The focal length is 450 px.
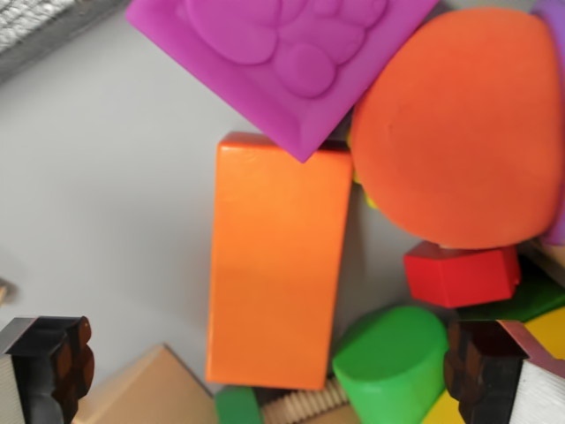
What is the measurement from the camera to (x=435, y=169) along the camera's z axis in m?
0.098

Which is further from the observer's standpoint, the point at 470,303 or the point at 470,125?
the point at 470,303

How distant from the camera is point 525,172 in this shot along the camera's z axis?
92 mm

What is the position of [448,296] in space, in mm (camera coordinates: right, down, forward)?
(54, 29, 141)

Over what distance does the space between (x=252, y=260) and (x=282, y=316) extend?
2.3 cm

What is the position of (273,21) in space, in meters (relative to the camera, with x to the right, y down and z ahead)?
(-0.001, -0.041, 0.105)

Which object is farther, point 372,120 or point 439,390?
point 439,390

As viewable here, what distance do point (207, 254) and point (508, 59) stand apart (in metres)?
0.123

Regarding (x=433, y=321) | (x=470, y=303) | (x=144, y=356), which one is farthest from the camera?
(x=144, y=356)

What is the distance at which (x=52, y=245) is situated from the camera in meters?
0.176

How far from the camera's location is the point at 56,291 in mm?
182

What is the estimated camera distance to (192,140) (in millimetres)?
165

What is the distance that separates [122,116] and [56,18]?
0.125 feet

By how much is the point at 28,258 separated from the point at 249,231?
9.0cm

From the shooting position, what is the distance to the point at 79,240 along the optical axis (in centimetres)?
17.6

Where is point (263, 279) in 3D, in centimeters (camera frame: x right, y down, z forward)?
(-0.5, 2.5, 15.5)

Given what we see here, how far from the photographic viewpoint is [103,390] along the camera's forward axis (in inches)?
7.27

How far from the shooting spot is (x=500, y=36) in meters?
0.092

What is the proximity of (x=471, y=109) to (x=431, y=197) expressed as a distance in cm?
2.0

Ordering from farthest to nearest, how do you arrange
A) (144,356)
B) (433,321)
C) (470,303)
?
(144,356) → (433,321) → (470,303)

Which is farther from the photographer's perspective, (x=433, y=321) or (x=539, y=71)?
(x=433, y=321)

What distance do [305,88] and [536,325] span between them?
10.2 centimetres

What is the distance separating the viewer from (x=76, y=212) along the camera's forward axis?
172mm
